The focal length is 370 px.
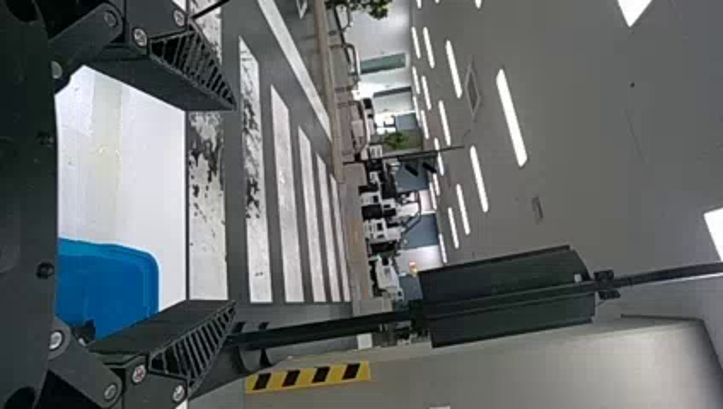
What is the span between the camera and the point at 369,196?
32.546 ft

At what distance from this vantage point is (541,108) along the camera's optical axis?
12.402 ft

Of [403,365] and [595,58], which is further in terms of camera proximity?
[595,58]

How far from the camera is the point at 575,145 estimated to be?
3.182m

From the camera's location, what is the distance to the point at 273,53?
421.0cm

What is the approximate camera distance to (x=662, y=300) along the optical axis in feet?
7.770

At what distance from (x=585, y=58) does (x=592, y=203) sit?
1.154 metres

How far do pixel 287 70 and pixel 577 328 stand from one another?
417.5 centimetres

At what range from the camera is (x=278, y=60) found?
437.3cm

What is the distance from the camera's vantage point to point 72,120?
45.7 cm

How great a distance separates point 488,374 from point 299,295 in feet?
6.912

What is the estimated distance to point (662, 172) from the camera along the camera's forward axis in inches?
85.77

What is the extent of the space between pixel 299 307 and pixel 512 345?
6.963 feet

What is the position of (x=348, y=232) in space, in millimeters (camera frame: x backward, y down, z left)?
(-7437, 597, 372)

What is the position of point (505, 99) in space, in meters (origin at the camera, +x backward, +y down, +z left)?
(-4.662, -1.306, -1.746)

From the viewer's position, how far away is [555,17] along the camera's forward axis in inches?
125.28

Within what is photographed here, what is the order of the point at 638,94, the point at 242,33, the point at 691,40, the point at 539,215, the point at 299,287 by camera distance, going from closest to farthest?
the point at 691,40 < the point at 638,94 < the point at 242,33 < the point at 299,287 < the point at 539,215

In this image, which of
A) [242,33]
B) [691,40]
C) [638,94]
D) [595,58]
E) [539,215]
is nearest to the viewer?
[691,40]

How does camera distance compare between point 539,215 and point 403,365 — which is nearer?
point 403,365

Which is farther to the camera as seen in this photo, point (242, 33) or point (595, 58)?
point (242, 33)

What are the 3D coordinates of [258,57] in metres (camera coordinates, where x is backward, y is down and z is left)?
(-3.627, -1.436, 1.071)

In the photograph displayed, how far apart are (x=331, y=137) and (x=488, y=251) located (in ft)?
12.473

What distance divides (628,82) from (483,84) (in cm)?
354.7
